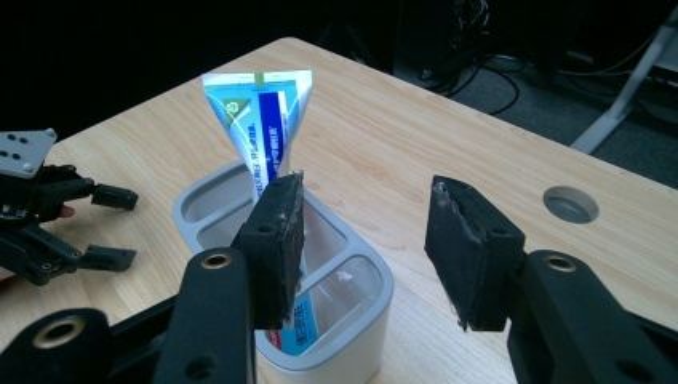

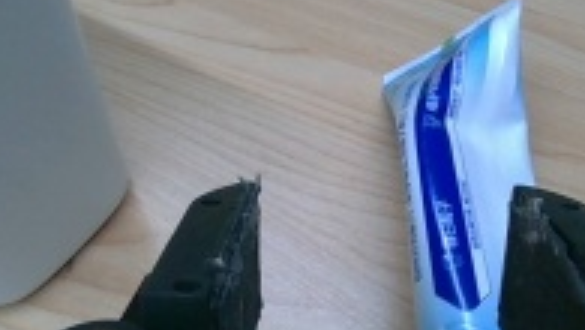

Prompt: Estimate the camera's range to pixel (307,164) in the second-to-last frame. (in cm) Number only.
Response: 40.8

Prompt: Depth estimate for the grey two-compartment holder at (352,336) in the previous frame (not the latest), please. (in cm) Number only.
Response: 16.0

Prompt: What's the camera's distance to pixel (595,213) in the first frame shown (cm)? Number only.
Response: 33.8

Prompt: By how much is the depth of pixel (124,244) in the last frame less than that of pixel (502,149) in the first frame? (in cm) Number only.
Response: 19.0

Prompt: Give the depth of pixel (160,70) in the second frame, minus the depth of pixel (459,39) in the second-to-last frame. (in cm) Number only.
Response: -130.4

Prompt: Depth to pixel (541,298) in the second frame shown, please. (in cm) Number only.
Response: 8.6

